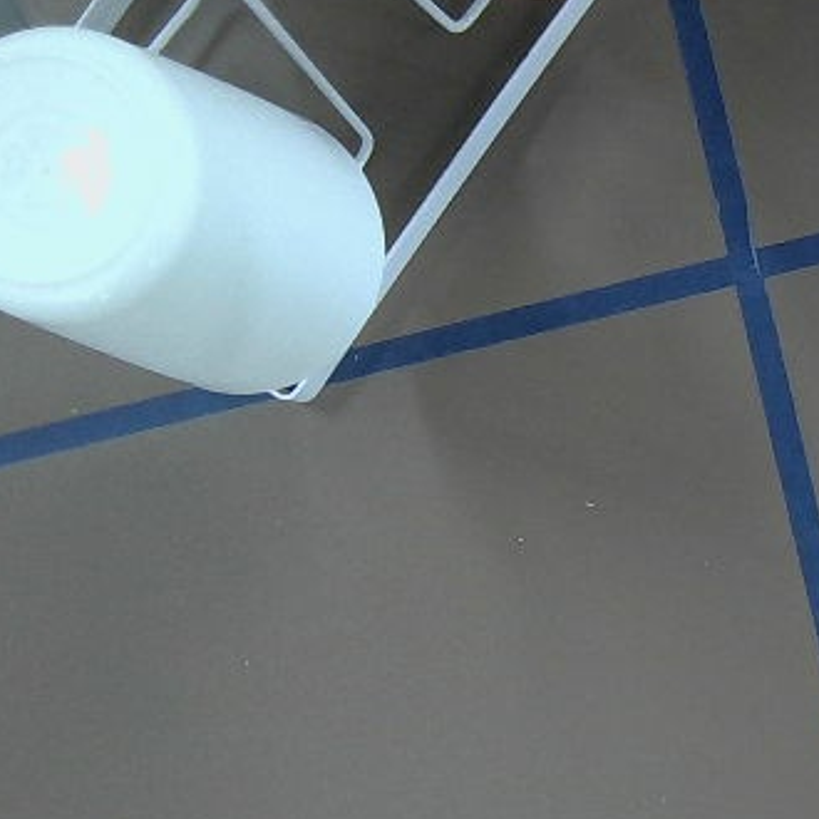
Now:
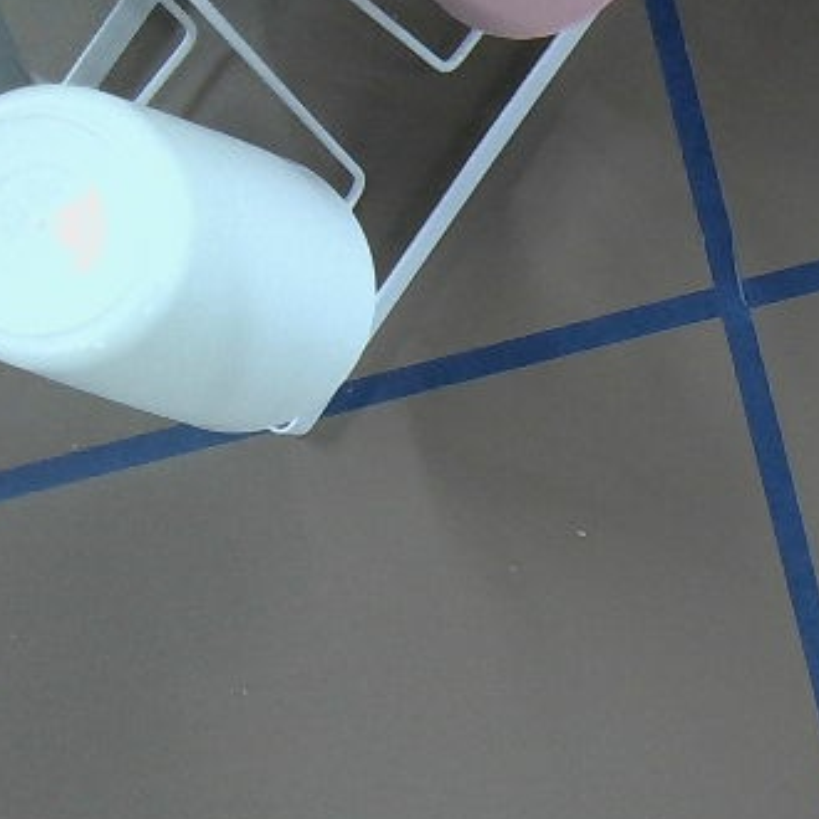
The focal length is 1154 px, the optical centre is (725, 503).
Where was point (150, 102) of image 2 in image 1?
[159, 52]
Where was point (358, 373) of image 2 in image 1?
[364, 340]
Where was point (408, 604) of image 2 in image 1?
[413, 574]
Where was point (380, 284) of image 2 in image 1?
[389, 247]
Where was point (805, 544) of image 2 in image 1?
[817, 518]
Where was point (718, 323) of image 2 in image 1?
[731, 293]
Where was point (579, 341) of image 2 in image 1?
[589, 309]
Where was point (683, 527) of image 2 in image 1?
[694, 499]
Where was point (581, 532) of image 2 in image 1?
[590, 503]
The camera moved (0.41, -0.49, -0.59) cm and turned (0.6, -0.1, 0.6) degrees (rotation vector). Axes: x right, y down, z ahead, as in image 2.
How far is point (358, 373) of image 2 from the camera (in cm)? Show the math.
Same point in image 1: (364, 340)
Lens distortion: small
Corrected for the turn = (364, 340) rotated by (-0.6, 0.1, -0.6) degrees = (365, 356)
Parallax in y = 356 - 373 = -17 px
Pixels from centre = 356 - 503 = -147 px
Depth = (focal length * move down - pixels from centre * move ahead) / parallax = (1154 * (-0.49) - (-147) * (-0.59)) / (-17) = (-565.46 - 86.73) / (-17) = -652.19 / (-17) = 38.4 cm
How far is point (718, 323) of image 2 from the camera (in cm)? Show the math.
Same point in image 1: (731, 293)
Lens distortion: small
Corrected for the turn = (731, 293) rotated by (-0.6, 0.1, -0.6) degrees = (731, 305)
Parallax in y = 305 - 323 = -18 px
Pixels from centre = 305 - 503 = -198 px
Depth = (focal length * move down - pixels from centre * move ahead) / parallax = (1154 * (-0.49) - (-198) * (-0.59)) / (-18) = (-565.46 - 116.82) / (-18) = -682.28 / (-18) = 37.9 cm
